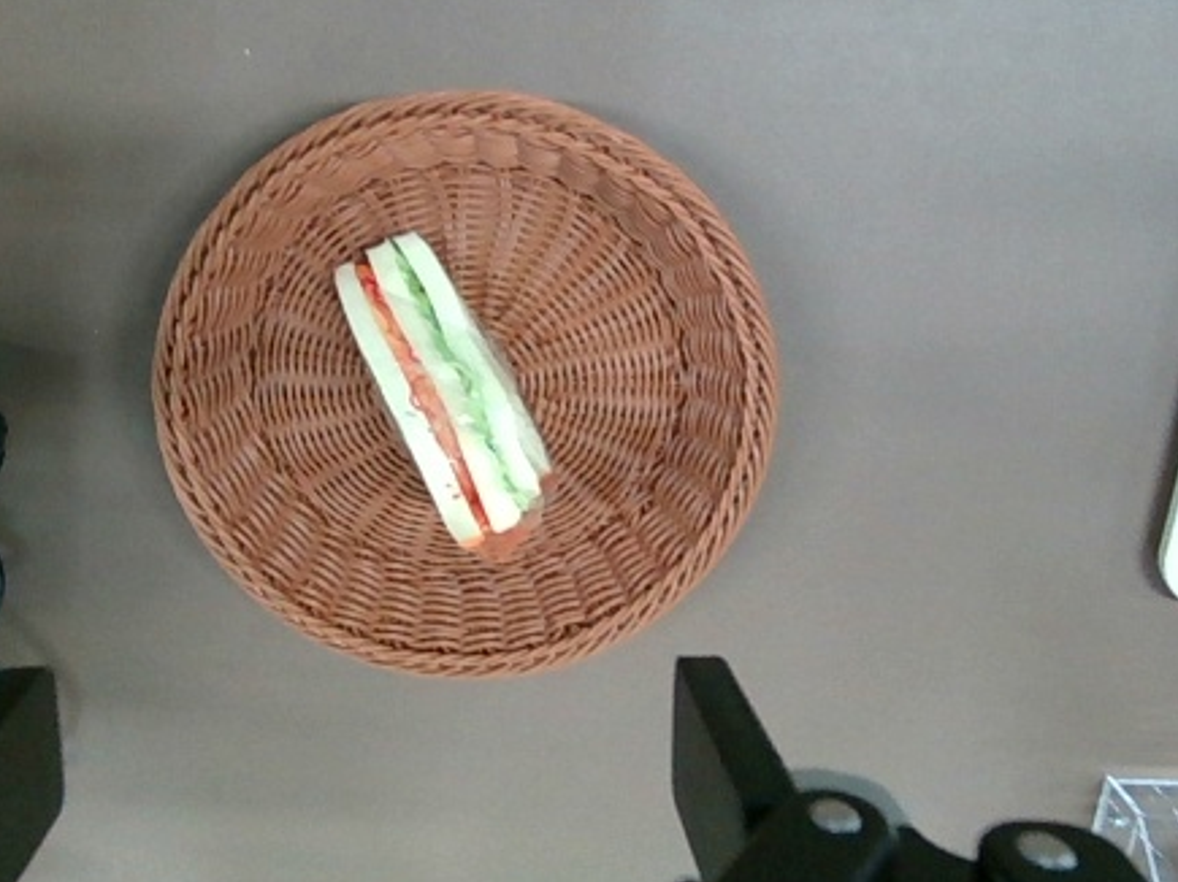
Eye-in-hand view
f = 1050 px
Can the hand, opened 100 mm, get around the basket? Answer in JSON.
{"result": false}
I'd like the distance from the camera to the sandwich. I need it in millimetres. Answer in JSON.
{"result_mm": 450}
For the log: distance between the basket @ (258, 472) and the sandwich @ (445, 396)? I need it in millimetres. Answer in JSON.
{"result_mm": 141}
